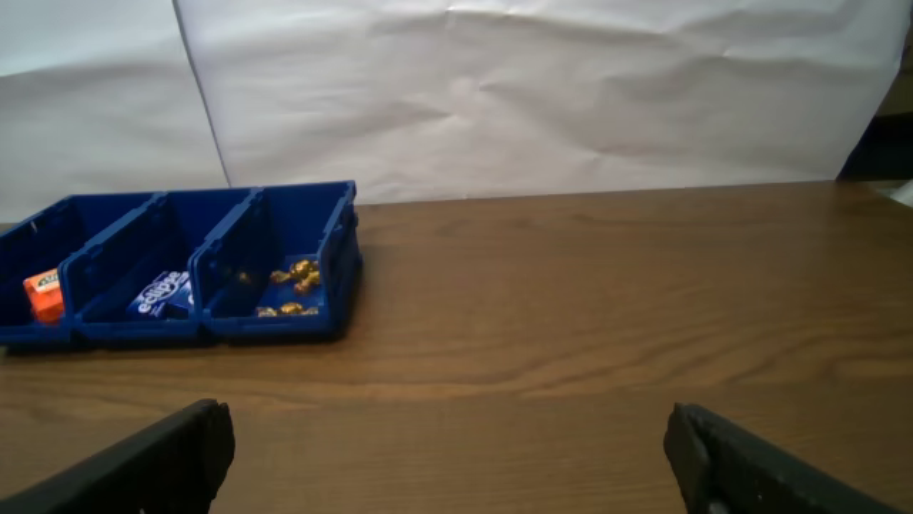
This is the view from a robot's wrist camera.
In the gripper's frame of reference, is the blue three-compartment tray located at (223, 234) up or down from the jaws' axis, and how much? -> down: 8.2 cm
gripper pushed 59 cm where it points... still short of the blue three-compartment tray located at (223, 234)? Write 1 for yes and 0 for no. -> 0
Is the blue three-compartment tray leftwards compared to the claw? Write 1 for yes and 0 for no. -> 1
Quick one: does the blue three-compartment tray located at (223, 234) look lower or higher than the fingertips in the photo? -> higher
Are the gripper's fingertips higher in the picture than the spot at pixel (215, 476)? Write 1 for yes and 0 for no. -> 1
